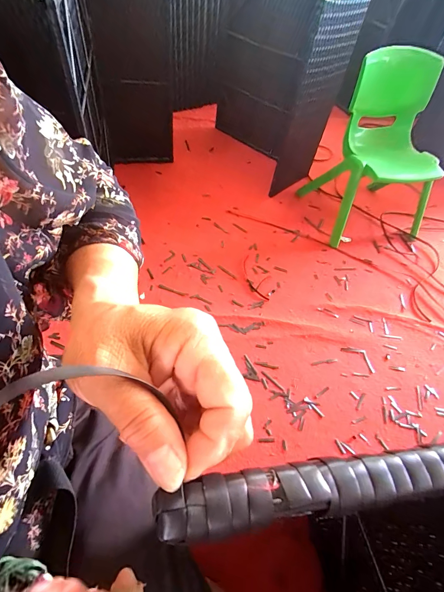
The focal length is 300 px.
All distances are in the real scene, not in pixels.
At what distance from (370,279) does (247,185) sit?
674mm

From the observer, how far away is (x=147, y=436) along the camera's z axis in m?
0.11

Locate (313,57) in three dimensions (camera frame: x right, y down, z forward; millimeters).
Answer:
(288, -754, 1033)

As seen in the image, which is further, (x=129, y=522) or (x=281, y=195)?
(x=281, y=195)

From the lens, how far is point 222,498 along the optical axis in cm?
11.4

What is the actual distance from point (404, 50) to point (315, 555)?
1396 millimetres

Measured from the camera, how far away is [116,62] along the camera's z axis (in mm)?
1174

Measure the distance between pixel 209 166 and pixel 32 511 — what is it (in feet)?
5.05

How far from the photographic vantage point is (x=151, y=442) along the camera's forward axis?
4.44 inches

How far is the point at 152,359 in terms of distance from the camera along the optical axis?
12.7 cm

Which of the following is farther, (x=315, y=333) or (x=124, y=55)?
(x=124, y=55)

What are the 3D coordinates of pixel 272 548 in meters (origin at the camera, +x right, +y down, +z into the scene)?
(0.101, 0.506, 0.580)

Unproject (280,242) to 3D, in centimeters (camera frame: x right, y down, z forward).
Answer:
(22.6, -20.4, 120.1)

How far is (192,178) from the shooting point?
1.46 meters

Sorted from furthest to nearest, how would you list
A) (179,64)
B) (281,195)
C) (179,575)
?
1. (179,64)
2. (281,195)
3. (179,575)

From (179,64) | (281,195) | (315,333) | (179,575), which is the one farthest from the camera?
(179,64)

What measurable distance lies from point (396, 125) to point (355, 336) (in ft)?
2.72

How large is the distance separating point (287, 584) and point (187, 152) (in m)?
1.68

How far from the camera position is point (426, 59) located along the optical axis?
1044 mm

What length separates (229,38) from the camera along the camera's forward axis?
1.52 m

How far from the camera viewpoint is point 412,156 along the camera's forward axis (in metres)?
1.15

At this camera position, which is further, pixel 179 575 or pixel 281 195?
pixel 281 195

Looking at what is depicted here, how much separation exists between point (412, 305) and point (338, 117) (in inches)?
57.83
